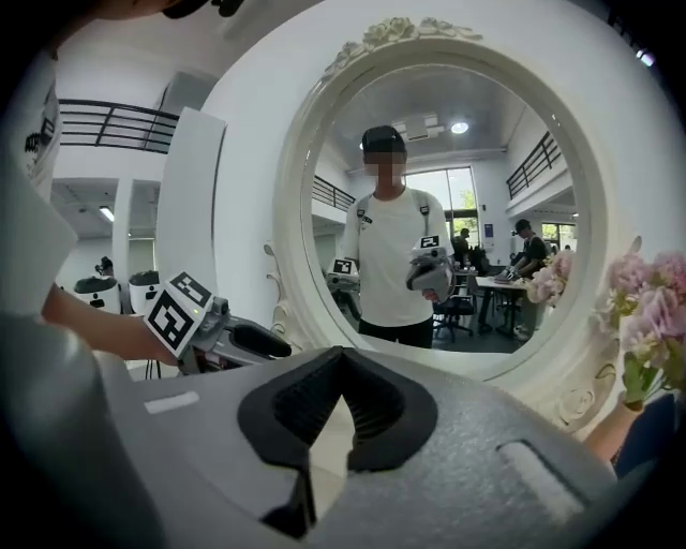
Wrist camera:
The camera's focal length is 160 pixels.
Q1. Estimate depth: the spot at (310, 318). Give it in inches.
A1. 10.4

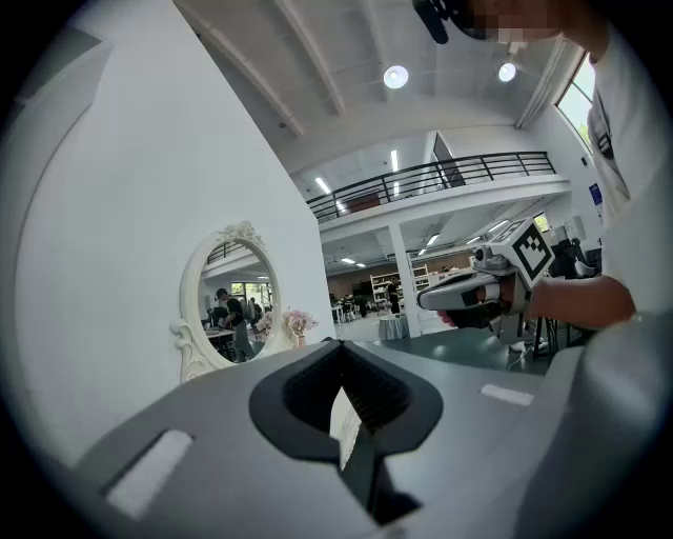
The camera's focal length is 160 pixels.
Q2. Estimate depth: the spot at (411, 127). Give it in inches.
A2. 125.9

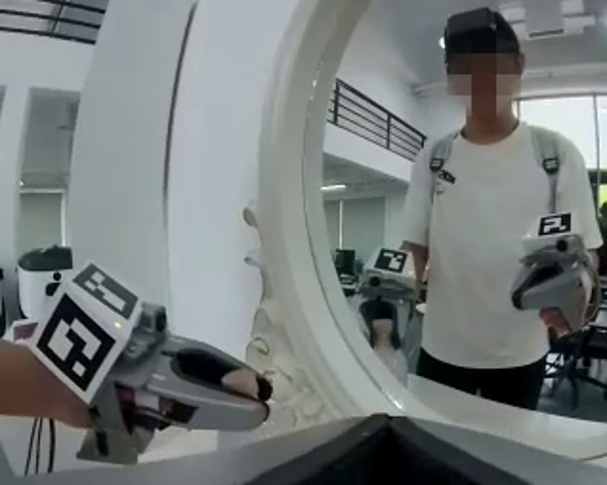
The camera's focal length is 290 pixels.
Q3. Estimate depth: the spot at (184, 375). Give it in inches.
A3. 9.0

